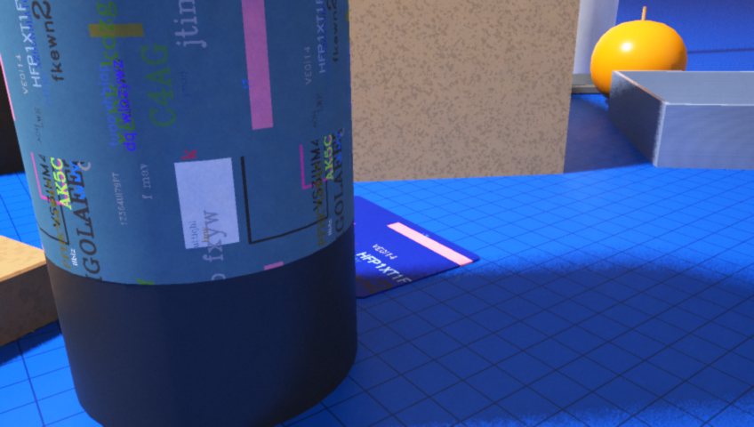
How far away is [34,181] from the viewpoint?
0.420ft

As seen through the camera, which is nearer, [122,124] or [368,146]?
[122,124]

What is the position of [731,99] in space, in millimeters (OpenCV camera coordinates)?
(247, -80, 429)

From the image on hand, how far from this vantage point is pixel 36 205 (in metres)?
0.13

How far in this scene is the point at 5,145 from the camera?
0.33 meters

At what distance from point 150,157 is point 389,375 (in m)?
0.08

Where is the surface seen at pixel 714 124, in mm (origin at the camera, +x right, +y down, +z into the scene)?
(175, -46, 320)

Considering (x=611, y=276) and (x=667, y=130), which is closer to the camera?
(x=611, y=276)

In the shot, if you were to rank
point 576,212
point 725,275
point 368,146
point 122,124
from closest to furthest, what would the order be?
point 122,124 → point 725,275 → point 576,212 → point 368,146

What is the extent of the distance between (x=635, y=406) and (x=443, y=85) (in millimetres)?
189

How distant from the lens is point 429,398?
152 mm

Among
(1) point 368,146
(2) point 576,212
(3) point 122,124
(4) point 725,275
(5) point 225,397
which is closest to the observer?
(3) point 122,124

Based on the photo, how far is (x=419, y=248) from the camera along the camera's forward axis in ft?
0.77

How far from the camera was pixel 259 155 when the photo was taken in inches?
4.76

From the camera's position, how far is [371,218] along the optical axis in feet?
0.87

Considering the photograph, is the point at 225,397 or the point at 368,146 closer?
the point at 225,397

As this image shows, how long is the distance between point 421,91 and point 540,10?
6.7 centimetres

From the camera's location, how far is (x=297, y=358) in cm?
14.2

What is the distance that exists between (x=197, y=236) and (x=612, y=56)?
0.42 meters

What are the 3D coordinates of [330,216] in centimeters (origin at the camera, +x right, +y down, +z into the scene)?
(-1.1, 0.1, 14.0)

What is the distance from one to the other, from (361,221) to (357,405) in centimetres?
12.0

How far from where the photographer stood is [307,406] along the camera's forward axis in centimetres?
14.8

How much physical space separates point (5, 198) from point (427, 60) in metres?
0.21
